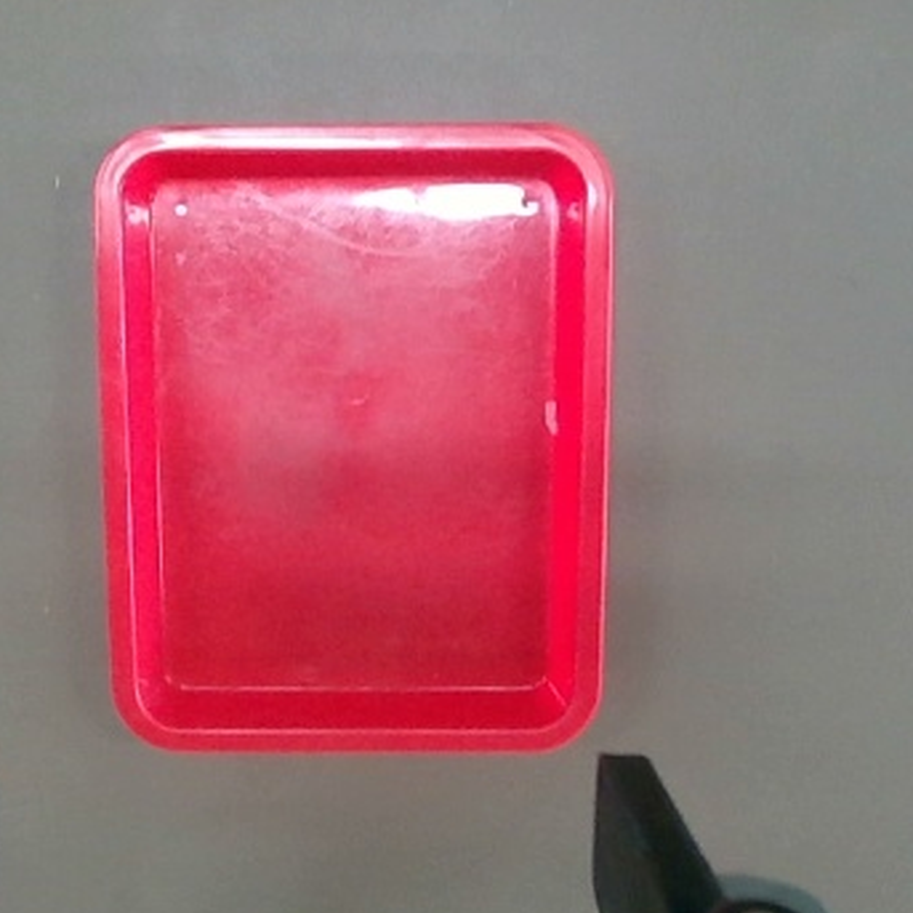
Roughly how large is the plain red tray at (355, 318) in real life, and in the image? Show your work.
True span ≈ 33.2 cm
Edge pixels: (354, 129), (354, 749)
Span in the image = 749 - 129 = 620 px
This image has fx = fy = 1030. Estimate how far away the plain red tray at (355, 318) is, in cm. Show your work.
Distance = focal length * true span / span in the image = 1030 * 33.2 / 620 = 55.2 cm
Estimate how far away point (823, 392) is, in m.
0.56
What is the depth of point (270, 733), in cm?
56.2
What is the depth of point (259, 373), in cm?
56.8
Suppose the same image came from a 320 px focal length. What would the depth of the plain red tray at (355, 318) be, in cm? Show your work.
Distance = focal length * true span / span in the image = 320 * 33.2 / 620 = 17.1 cm
